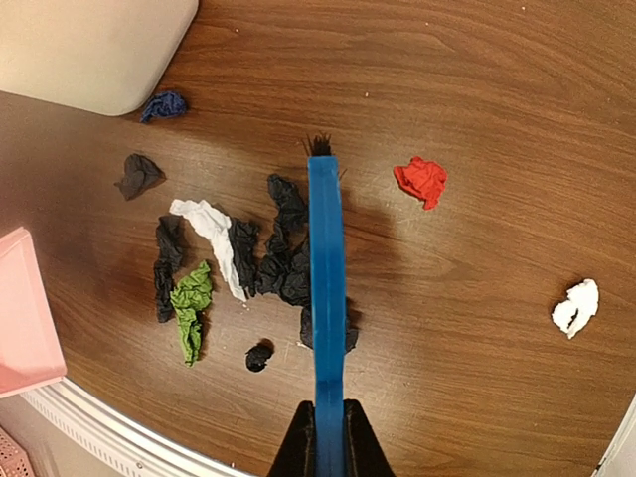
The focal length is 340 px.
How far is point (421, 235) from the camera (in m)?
0.26
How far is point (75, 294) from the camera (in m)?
0.34
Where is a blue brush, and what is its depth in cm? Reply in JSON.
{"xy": [325, 203], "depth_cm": 8.2}
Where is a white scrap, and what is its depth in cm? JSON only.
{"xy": [581, 300], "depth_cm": 22.6}
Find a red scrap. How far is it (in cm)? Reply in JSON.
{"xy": [422, 178], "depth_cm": 23.2}
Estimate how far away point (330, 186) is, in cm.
8.5
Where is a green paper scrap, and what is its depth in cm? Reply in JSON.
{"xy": [191, 297], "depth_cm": 29.0}
